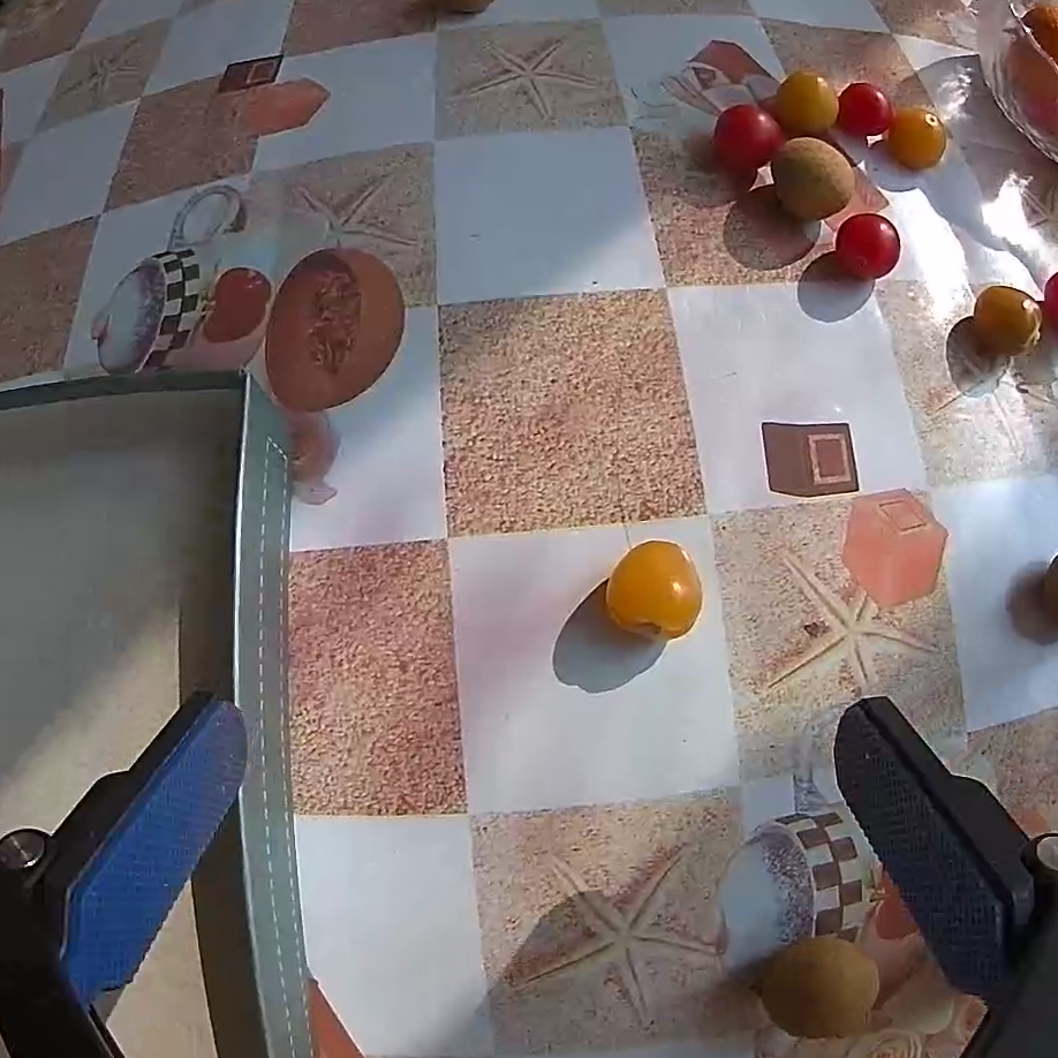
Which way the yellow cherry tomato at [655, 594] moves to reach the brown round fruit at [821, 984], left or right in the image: right.
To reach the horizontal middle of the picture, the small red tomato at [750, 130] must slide left.
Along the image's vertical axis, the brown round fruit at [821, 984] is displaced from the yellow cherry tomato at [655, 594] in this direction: down.
